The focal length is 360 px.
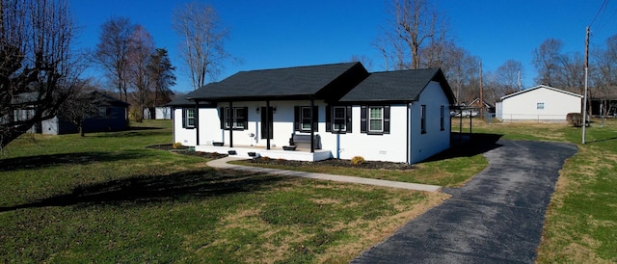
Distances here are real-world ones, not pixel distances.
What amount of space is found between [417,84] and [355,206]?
9.55m

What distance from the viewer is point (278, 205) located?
344 inches

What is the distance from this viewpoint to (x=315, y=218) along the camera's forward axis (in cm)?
769

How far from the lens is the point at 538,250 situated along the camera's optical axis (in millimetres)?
5902

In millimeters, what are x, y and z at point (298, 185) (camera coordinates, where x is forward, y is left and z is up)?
(11242, 316, -1672)

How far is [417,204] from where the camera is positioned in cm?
879

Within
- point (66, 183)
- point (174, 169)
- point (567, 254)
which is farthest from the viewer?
point (174, 169)

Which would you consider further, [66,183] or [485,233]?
[66,183]

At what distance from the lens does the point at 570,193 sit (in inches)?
394

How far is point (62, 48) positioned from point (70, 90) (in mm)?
1026

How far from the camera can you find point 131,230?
273 inches

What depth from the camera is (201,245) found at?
6.19 metres

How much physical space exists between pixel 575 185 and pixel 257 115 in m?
14.3

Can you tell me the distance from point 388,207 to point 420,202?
0.98 m

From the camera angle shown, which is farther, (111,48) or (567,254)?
(111,48)

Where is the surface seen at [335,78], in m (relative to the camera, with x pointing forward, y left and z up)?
(17.11, -1.31, 2.54)

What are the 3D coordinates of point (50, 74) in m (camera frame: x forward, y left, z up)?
(7.37, 5.28, 1.17)

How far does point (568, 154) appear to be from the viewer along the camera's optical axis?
1755cm

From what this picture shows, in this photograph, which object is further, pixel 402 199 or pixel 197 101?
pixel 197 101

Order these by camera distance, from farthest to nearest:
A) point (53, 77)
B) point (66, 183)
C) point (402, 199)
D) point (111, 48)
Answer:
1. point (111, 48)
2. point (66, 183)
3. point (402, 199)
4. point (53, 77)

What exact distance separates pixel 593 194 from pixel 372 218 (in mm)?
6815

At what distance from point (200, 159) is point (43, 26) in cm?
1121

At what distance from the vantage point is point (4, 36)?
650 centimetres
